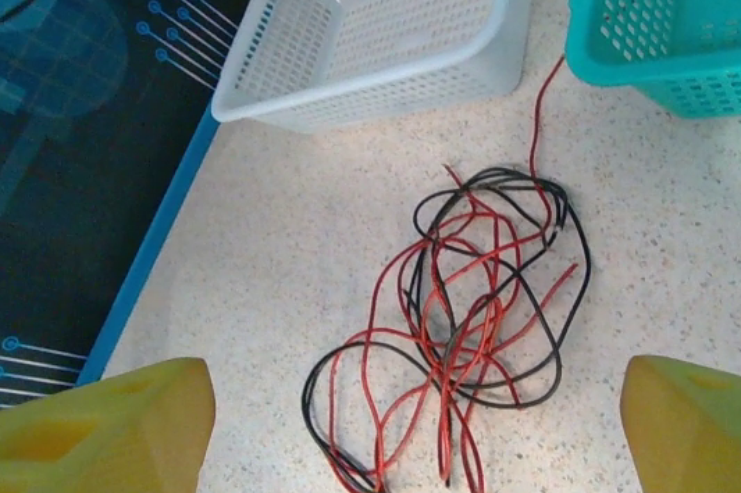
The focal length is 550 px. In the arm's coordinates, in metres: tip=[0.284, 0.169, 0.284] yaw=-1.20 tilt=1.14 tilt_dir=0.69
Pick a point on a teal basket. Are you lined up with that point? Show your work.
Teal basket: at (709, 0)
Going straight down, the gripper lands at: (713, 485)
Gap right in the picture ≈ 0.087 m
Gap up in the picture ≈ 0.309 m
Picture right, in the arm's axes = (cos(yaw), sin(yaw)) = (cos(-1.20), sin(-1.20)) = (0.362, -0.932)
Picture up, in the arm's axes = (-sin(yaw), cos(yaw)) = (0.932, 0.362)
Move = gap right * picture right + gap up * picture up = 0.087 * (0.362, -0.932) + 0.309 * (0.932, 0.362) = (0.319, 0.031) m
Goal = tip + move = (0.284, 0.169) + (0.319, 0.031) = (0.603, 0.200) m
Length of the move = sqrt(0.319^2 + 0.031^2) = 0.321 m
Lined up (within 0.02 m)? 0.321 >= 0.02, so no
